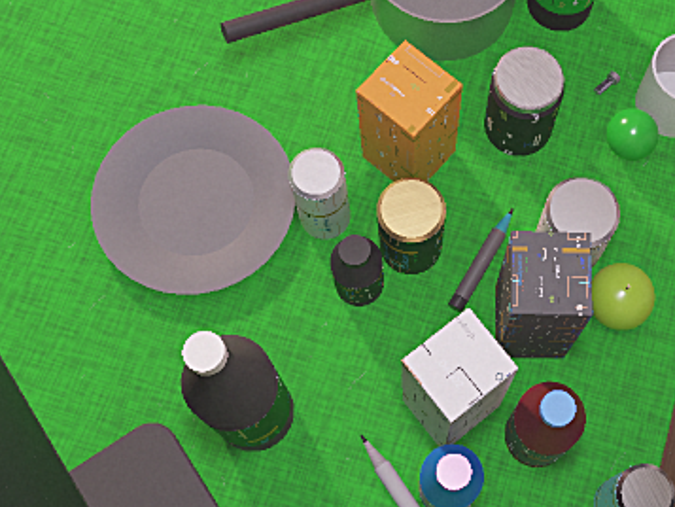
Which object has the greater depth, point (388,265) or the bottle near (237,390)? Answer: point (388,265)
How far are the marker near (479,265) and the bottle near (237,390) from each other? Answer: ~0.336 m
Check whether the distance from the camera to point (604,65) exceeds 2 m. Answer yes or no. Answer: no
Work out how far the marker near (479,265) is from the camera's viewpoint. Answer: ~1.144 m
camera to point (159,195) distance pls Answer: ~1.201 m
please estimate depth for point (605,288) Answer: ~1.086 m
